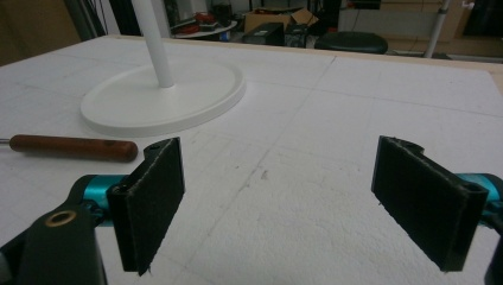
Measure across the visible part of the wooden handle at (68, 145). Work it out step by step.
True size ≈ 1.9 cm
Edges: (68, 157), (69, 137)
Size in pixels = √((69 − 68)² + (157 − 137)²) = 20 px
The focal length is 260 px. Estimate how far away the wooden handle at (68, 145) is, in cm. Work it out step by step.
Distance = focal length × true size / size in pixels = 260 × 1.9 / 20 = 24.7 cm
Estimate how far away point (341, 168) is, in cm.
20.9
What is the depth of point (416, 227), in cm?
7.6
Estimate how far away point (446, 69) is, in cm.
35.3
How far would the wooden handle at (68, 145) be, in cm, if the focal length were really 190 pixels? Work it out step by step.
Distance = focal length × true size / size in pixels = 190 × 1.9 / 20 = 18.1 cm
